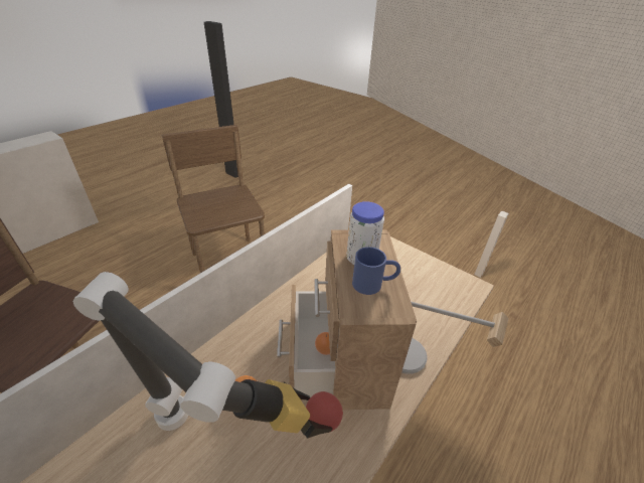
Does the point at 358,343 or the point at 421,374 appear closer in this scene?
the point at 358,343

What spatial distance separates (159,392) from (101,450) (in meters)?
0.216

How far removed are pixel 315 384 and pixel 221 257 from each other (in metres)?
1.708

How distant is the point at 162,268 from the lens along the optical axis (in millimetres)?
2346

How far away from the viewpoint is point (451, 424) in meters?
1.604

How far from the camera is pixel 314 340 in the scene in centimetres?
107.8

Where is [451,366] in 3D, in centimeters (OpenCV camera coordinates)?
(66.6, 64.5, 183.5)

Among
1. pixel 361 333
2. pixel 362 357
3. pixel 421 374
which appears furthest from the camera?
pixel 421 374

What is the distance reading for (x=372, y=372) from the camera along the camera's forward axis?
0.830 m

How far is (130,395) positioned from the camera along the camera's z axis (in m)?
1.052

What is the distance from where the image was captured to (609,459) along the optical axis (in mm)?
1509

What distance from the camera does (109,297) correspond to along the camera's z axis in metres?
0.622

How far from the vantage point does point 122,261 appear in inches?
93.97

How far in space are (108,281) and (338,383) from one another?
546 mm

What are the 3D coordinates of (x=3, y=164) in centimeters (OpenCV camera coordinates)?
(-190.7, -46.1, 213.4)

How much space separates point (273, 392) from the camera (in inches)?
24.28

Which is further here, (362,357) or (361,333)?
(362,357)

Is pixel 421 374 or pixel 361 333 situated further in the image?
pixel 421 374

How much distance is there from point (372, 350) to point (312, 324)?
37.7cm

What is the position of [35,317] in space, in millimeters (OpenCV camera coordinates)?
(-1147, 304, 1428)

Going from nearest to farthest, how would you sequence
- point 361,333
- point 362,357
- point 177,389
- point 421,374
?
point 361,333, point 362,357, point 177,389, point 421,374

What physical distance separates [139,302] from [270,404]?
180.6 cm

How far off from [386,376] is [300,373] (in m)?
0.208
